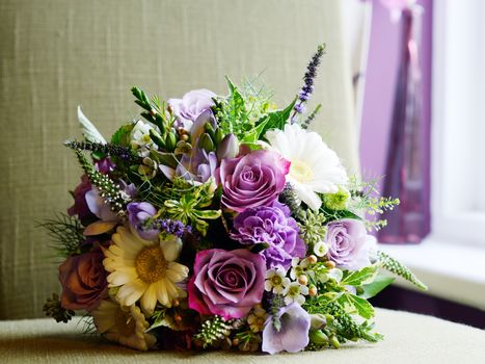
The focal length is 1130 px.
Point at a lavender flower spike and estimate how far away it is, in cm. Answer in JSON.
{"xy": [307, 83], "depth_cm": 102.2}
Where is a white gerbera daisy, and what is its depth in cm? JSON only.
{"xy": [144, 269], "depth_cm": 97.9}
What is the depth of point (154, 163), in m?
0.988
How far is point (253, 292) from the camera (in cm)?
96.3
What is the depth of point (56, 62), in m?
1.287
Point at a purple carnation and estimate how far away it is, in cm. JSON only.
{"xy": [270, 233], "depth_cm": 95.9}
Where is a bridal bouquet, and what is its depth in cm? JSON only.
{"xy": [220, 228], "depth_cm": 99.0}
